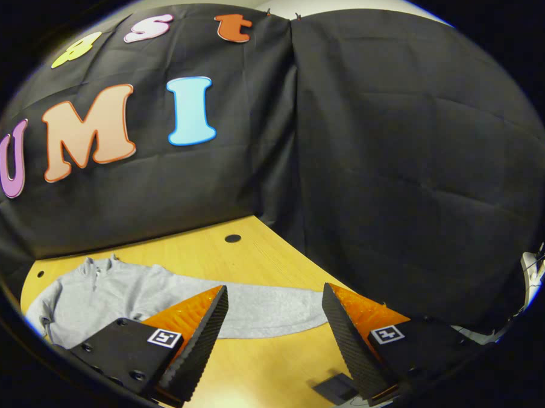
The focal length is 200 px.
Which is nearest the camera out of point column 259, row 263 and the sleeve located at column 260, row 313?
The sleeve located at column 260, row 313
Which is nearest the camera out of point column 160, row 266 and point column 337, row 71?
Point column 160, row 266
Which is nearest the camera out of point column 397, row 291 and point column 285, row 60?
Point column 397, row 291
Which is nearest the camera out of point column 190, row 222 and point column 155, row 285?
Point column 155, row 285
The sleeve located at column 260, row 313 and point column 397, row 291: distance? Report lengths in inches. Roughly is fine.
About 26 inches
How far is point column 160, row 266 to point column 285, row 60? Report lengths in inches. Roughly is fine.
About 44 inches
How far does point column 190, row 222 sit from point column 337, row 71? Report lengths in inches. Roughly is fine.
About 36 inches
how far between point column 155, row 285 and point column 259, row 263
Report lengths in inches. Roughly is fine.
About 11 inches
